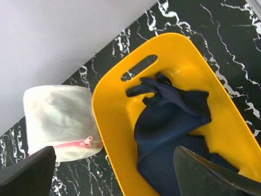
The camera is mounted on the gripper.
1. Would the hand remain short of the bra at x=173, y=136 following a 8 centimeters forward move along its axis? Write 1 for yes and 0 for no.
1
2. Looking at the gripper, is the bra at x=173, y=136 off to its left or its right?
To line up with the bra at x=173, y=136, the gripper must shift right.
